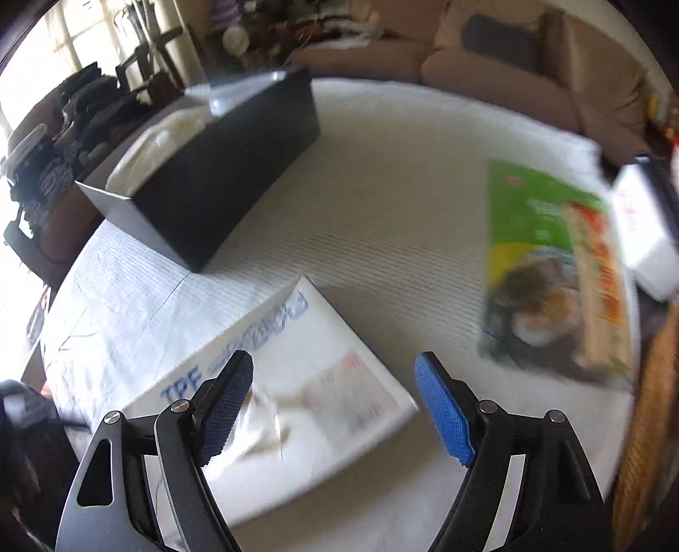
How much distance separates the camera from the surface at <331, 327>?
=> About 6.8 in
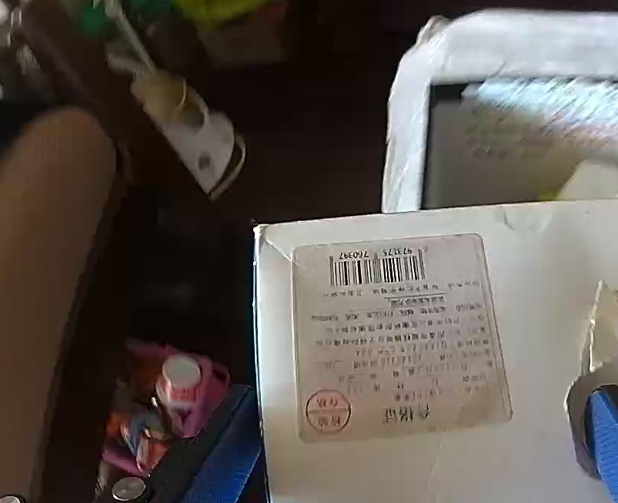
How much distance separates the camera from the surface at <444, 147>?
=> About 8.7 in
